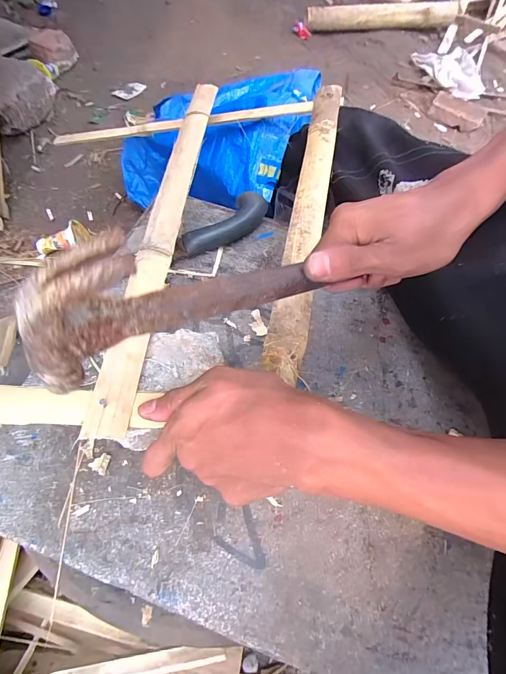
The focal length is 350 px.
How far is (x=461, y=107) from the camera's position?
107.1 cm

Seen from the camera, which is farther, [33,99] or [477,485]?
[33,99]

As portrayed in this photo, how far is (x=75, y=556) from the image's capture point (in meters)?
0.299

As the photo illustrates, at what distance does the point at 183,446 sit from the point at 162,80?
1.208m

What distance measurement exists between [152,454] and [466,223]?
0.276 metres

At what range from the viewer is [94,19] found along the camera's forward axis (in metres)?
1.202

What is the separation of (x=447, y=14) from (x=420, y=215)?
1.557 m

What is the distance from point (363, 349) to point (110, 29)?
1.466m

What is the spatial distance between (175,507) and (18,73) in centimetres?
110.3

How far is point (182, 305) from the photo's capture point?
7.48 inches

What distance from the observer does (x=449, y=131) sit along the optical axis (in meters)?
1.044

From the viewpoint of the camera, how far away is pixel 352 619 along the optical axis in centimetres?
29.0

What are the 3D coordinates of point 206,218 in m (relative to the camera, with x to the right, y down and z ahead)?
(-0.064, -0.165, 0.489)

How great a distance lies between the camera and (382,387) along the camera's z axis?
38.8 centimetres

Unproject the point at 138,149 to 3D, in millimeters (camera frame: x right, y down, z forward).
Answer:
(-243, -396, 739)

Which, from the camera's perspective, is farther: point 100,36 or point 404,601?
point 100,36

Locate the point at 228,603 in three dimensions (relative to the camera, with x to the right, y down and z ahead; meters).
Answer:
(-0.020, 0.221, 0.291)

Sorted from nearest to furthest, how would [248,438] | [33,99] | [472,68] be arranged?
[248,438] → [33,99] → [472,68]

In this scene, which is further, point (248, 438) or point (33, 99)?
point (33, 99)

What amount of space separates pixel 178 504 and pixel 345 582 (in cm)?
16.0

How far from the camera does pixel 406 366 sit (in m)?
0.401

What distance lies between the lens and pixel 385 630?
28.8cm

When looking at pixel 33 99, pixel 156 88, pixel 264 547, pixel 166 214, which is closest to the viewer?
pixel 264 547
